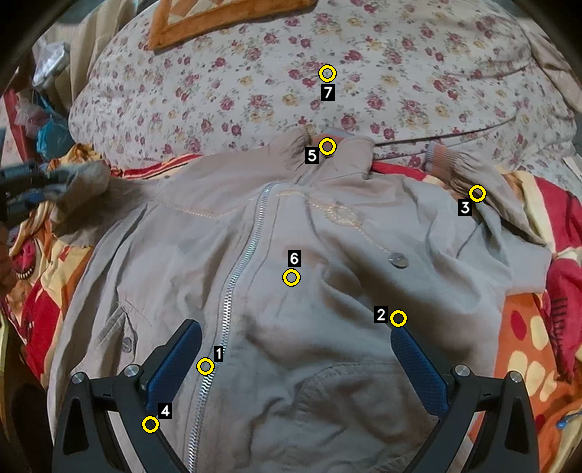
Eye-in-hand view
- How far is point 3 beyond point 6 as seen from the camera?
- 5.3 centimeters
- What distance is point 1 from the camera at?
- 13.4 centimeters
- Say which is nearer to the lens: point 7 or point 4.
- point 4
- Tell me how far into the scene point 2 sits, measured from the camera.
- 13.7 centimeters
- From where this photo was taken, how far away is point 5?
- 30.9 centimeters
